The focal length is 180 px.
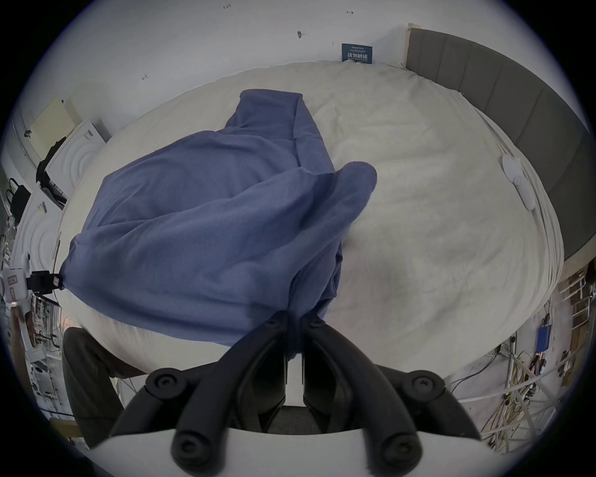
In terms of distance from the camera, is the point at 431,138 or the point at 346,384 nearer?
the point at 346,384

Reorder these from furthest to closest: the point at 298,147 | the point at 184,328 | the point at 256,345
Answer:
the point at 298,147 > the point at 184,328 > the point at 256,345

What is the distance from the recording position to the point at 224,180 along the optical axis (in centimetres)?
21.8

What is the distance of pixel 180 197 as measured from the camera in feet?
0.726

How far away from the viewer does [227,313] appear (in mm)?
150

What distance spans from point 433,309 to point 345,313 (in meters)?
0.084

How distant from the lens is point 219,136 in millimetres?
235

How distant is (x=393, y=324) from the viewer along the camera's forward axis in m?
0.121

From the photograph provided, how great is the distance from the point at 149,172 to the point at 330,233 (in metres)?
0.342

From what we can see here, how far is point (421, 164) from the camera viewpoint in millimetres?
189

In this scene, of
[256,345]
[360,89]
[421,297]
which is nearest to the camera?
[256,345]

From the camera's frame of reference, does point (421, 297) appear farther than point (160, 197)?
No

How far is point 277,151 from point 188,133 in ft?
0.803

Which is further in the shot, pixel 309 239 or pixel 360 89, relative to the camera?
pixel 360 89

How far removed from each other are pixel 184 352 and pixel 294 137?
0.301 meters

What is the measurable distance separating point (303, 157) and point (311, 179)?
6.4cm

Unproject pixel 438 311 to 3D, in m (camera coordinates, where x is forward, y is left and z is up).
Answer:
(0.117, -0.127, -0.065)

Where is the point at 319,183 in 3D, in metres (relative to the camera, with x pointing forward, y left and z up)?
(0.153, -0.019, 0.050)

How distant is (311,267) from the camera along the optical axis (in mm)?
127

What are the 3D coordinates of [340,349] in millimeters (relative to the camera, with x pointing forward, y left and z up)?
(65, -18, -48)

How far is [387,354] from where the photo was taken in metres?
0.111

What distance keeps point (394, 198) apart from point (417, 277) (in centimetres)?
8.7

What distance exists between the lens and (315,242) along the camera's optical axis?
12.8cm
